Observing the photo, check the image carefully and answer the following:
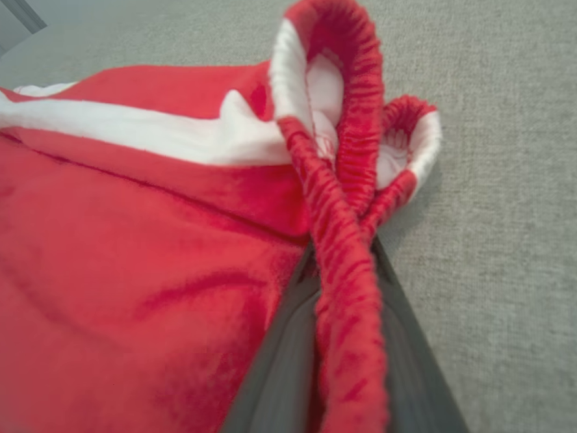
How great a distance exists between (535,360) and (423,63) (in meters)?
0.112

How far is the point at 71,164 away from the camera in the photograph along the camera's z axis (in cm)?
15.6

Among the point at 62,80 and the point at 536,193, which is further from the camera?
the point at 62,80

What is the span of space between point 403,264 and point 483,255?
0.021 metres

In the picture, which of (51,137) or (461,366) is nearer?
(461,366)

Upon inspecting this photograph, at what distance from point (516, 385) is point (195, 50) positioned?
222mm

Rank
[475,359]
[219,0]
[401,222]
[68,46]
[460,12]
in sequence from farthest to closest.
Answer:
[68,46]
[219,0]
[460,12]
[401,222]
[475,359]

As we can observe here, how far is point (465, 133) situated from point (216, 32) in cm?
17.2

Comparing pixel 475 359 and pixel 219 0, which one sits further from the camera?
pixel 219 0

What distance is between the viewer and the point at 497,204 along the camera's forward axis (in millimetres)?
84

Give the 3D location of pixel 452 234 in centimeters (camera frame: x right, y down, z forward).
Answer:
(4.6, 0.5, 8.5)

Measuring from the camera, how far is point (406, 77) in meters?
0.123

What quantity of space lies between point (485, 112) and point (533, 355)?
3.03 inches

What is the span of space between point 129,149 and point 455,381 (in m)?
0.131

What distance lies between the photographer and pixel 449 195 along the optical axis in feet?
0.299

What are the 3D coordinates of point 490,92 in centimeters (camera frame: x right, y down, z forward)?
(7.2, -4.4, 10.4)

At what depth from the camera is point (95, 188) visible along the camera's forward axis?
141 millimetres

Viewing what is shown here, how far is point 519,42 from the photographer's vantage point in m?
0.112

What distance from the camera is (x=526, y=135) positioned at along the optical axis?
0.091m

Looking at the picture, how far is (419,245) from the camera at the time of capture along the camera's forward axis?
0.087 metres

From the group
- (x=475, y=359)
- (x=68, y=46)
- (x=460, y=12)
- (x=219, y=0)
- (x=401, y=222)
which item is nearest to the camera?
(x=475, y=359)

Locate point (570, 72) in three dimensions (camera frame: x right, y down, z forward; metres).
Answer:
(0.098, -0.050, 0.096)

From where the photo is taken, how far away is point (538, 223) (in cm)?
7.8
